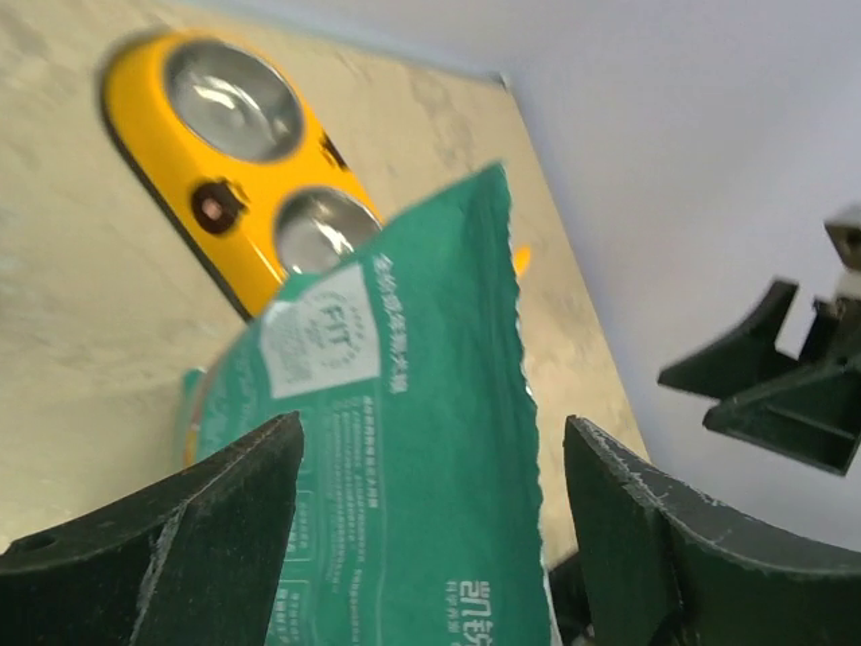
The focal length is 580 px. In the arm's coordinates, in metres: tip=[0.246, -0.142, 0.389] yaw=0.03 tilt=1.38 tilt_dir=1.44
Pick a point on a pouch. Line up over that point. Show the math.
Pouch: pixel (409, 446)
Going straight down, the gripper lands at: (100, 551)
Error right in the picture ≈ 0.051 m
Error up in the picture ≈ 0.021 m
Picture right, in the arm's axes = (cos(yaw), sin(yaw)) = (cos(0.03), sin(0.03)) = (1.000, 0.030)
Picture up, in the arm's axes = (-sin(yaw), cos(yaw)) = (-0.030, 1.000)
Move = error right × picture right + error up × picture up = 0.051 × (1.000, 0.030) + 0.021 × (-0.030, 1.000) = (0.050, 0.023) m
Target = tip + move = (0.246, -0.142) + (0.050, 0.023) = (0.296, -0.119) m
Distance to move = √(0.050² + 0.023²) = 0.055 m
Lined up before the move (within 0.02 m)? 0.055 ≥ 0.02, so no
